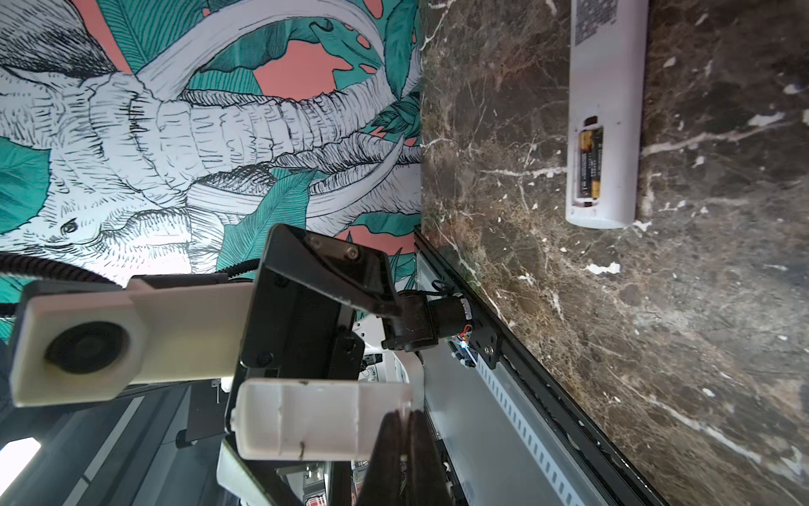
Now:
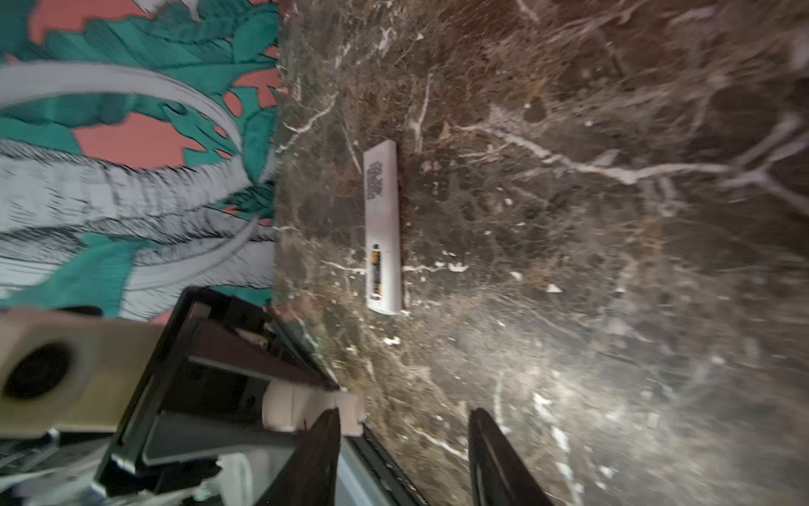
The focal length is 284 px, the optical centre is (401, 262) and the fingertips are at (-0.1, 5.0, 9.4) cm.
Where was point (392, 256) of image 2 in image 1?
[627, 130]
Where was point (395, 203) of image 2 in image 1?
[639, 30]
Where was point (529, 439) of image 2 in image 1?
out of view
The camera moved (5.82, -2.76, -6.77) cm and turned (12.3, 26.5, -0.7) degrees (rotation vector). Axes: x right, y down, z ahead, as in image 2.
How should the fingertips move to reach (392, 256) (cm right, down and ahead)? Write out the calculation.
Match in image 1: (627, 130)
Lens distortion: small
Without the rotation = (627, 130) rotated by (-12.3, -26.5, 0.7) degrees = (455, 218)
Shift in x = 455 - 392 = 63 px
Pixels from centre = 455 - 401 = 54 px
Depth = (focal length * move right - pixels from centre * move ahead) / shift = (284 * 5.82 - 54 * (-6.77)) / 63 = (1652.88 - (-365.58)) / 63 = 2018.46 / 63 = 32.0 cm
Right of the camera = (x - centre x) * depth / focal length = (392 - 401) * 32.0 / 284 = -1.0 cm
Down from the camera = (y - centre y) * depth / focal length = (256 - 262) * 32.0 / 284 = -0.7 cm
From the fingertips = (right, down, depth) - fingertips = (-1.0, -0.7, 32.0) - (-0.1, 5.0, 9.4) = (-0.9, -5.7, 22.6) cm
Would closing now pinch that exact spot? no
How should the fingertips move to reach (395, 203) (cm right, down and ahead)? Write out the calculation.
Match in image 1: (639, 30)
Lens distortion: small
Without the rotation = (639, 30) rotated by (-12.3, -26.5, 0.7) degrees = (457, 152)
Shift in x = 457 - 395 = 62 px
Pixels from centre = 457 - 401 = 56 px
Depth = (focal length * move right - pixels from centre * move ahead) / shift = (284 * 5.82 - 56 * (-6.77)) / 62 = (1652.88 - (-379.12)) / 62 = 2032 / 62 = 32.8 cm
Right of the camera ~ -0.7 cm
Down from the camera ~ -6.4 cm
From the fingertips = (right, down, depth) - fingertips = (-0.7, -6.4, 32.8) - (-0.1, 5.0, 9.4) = (-0.6, -11.4, 23.4) cm
Would closing now pinch that exact spot? no
